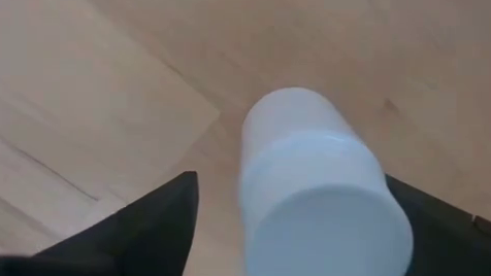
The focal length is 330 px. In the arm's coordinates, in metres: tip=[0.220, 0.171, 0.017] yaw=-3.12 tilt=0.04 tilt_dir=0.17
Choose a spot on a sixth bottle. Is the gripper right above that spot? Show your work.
Sixth bottle: at (320, 212)
Where the gripper would land: (289, 183)
Gap right in the picture: about 0.003 m
Gap up in the picture: about 0.015 m (measured parallel to the ground, though from here the point appears below the landing spot)
Picture right, in the arm's axes = (cos(yaw), sin(yaw)) = (cos(-3.12), sin(-3.12)) = (-1.000, -0.022)
Picture up, in the arm's axes = (-sin(yaw), cos(yaw)) = (0.022, -1.000)
Move = gap right * picture right + gap up * picture up = 0.003 * (-1.000, -0.022) + 0.015 * (0.022, -1.000) = (-0.003, -0.015) m
Target = tip + move = (0.220, 0.171) + (-0.003, -0.015) = (0.217, 0.156) m
Distance to move = sqrt((-0.003)^2 + (-0.015)^2) = 0.015 m
Lined up (within 0.02 m)? 0.015 < 0.02, so yes
